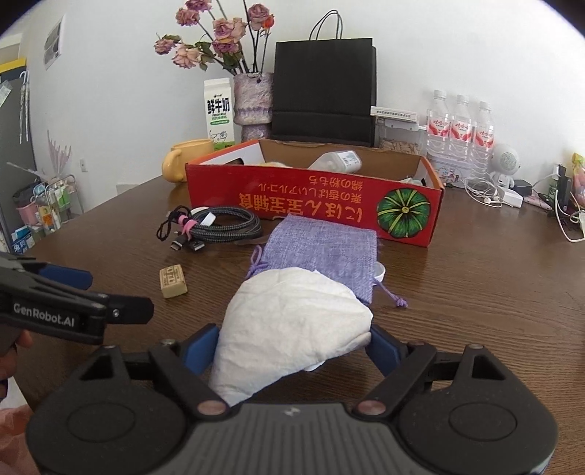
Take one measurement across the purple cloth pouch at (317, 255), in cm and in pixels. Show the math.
True size ≈ 9.3 cm
Edge pixels: (266, 244), (374, 268)
Apparent size = √((374 - 266)² + (268 - 244)²) = 111 px
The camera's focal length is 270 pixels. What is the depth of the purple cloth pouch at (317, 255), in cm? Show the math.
Depth = focal length × true size / apparent size = 270 × 9.3 / 111 = 22.6 cm
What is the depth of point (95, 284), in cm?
22.9
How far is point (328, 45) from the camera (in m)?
0.483
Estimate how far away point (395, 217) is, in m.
0.279
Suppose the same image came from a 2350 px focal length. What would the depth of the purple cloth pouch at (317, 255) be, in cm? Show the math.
Depth = focal length × true size / apparent size = 2350 × 9.3 / 111 = 196.9 cm
